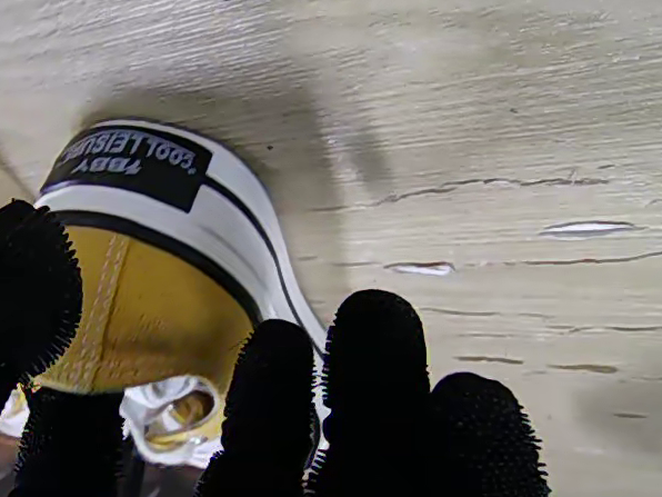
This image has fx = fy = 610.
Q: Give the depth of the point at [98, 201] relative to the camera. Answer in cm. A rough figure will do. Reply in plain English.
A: In camera coordinates, the point at [98, 201] has a depth of 13 centimeters.
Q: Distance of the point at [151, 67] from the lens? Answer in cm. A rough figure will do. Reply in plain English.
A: From the lens, the point at [151, 67] is about 13 centimeters away.
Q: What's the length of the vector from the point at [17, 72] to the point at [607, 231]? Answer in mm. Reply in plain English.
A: Between the point at [17, 72] and the point at [607, 231], the distance is 150 millimeters.
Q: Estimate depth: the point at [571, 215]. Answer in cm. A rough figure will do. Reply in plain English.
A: Relative to the camera, the point at [571, 215] sits at a depth of 16 centimeters.
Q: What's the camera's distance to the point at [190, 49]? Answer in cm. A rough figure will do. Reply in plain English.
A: In camera coordinates, the point at [190, 49] has a depth of 13 centimeters.
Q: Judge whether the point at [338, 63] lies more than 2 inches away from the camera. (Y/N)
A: Y.
